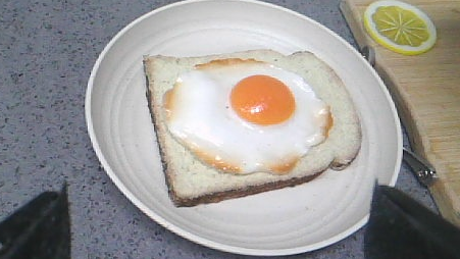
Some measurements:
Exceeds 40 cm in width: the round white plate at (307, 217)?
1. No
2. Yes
1

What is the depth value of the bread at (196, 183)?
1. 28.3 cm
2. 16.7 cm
1

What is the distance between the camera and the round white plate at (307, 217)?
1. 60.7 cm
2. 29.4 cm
2

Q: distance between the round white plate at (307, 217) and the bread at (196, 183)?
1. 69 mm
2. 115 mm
1

